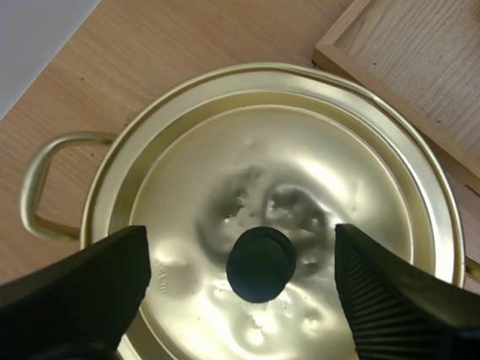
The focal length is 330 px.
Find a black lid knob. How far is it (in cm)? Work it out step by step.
Pixel: (261, 262)
Endpoints: (244, 299), (278, 230)
Span in pixels = √((278 - 244)² + (299 - 230)²) = 77 px
Actual span ≈ 3.0 cm
Distance = focal length · actual span / span in pixels = 330 · 3.0 / 77 = 12.9 cm
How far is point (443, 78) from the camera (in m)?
0.210
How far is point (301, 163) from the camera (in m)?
0.148
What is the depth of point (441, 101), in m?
0.210
